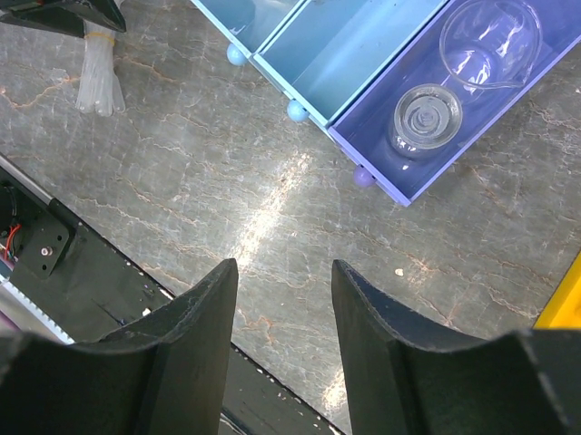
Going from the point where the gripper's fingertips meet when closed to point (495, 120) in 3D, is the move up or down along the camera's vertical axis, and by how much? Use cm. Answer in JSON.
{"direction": "up", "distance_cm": 8.2}

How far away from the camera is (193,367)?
0.262 ft

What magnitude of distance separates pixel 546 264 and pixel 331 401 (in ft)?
0.70

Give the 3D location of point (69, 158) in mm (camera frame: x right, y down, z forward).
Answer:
(-246, -68, 395)

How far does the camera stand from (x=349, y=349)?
0.349ft

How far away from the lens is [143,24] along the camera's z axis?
36.6 centimetres

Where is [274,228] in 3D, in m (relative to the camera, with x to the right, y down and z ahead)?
(-0.013, 0.010, 0.333)

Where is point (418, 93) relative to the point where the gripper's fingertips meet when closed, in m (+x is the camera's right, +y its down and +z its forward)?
(0.079, -0.095, 0.061)

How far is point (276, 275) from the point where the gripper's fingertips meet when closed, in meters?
0.19

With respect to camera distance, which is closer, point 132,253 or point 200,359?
point 200,359

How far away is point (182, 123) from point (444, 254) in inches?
10.84

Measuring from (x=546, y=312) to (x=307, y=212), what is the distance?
20.5cm

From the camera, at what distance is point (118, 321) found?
0.38 metres

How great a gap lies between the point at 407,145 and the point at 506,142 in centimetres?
12.0

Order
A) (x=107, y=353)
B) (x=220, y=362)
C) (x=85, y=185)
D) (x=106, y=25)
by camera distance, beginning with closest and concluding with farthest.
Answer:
1. (x=107, y=353)
2. (x=220, y=362)
3. (x=106, y=25)
4. (x=85, y=185)

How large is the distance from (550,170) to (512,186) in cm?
2.9

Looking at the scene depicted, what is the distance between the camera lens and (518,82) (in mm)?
217

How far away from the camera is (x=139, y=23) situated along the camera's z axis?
0.37m

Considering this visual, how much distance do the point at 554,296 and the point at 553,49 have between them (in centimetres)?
18.3

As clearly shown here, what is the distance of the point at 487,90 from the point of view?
0.22 metres

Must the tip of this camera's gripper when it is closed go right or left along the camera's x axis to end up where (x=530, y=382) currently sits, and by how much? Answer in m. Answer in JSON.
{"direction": "right", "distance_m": 0.025}

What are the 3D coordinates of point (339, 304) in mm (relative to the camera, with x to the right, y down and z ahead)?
(18, 31, 125)

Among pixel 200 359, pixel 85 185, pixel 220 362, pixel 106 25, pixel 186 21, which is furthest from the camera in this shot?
pixel 85 185

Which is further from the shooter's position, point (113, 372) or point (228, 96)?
point (228, 96)

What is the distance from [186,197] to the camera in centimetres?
35.7

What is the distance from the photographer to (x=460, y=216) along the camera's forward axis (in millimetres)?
291
